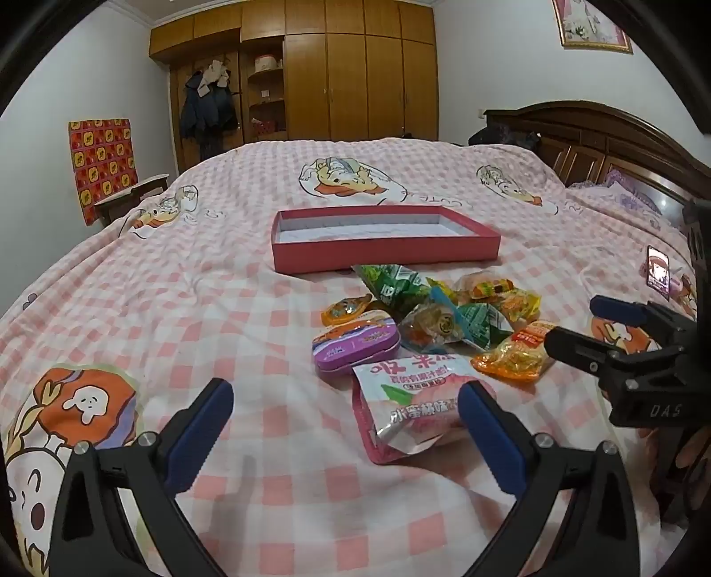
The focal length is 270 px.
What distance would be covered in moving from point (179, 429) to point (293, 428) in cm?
7.1

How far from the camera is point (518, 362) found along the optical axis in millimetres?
159

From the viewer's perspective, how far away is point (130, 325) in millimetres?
219

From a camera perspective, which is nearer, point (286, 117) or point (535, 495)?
point (535, 495)

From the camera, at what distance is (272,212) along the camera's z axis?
0.500m

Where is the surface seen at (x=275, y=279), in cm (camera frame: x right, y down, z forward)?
(-6.6, -2.2, 25.8)

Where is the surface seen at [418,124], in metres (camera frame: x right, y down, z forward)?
(0.814, -1.930, 2.411)

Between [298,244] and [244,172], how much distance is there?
0.557 metres

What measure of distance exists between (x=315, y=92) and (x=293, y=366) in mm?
2841

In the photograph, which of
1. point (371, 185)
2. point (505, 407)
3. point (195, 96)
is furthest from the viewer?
point (195, 96)

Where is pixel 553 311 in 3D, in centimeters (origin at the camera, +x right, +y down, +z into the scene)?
(23.0, 0.9, 23.2)

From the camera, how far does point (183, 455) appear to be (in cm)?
6.3

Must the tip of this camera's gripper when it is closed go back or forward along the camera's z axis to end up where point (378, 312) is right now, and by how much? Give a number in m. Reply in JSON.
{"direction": "forward", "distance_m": 0.071}

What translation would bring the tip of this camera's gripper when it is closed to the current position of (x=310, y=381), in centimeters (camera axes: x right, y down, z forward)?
(-1.9, 1.3, 2.8)

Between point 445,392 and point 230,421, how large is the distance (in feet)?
0.390

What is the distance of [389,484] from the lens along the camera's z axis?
0.103 meters

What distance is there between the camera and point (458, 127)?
6.906ft

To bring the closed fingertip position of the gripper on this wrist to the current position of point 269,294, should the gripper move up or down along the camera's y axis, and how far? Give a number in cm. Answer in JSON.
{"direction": "up", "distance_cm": 4.3}

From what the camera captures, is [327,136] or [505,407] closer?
[505,407]

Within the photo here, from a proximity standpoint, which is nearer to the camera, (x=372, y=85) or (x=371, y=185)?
(x=371, y=185)

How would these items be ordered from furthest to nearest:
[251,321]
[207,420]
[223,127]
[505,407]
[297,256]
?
[223,127] → [297,256] → [251,321] → [505,407] → [207,420]

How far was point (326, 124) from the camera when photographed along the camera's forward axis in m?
2.284

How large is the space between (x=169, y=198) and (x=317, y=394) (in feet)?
2.827

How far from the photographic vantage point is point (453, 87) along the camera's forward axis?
6.357 feet

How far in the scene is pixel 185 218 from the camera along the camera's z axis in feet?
1.686

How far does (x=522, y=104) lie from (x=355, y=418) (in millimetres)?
2276

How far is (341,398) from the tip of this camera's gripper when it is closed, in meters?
0.041
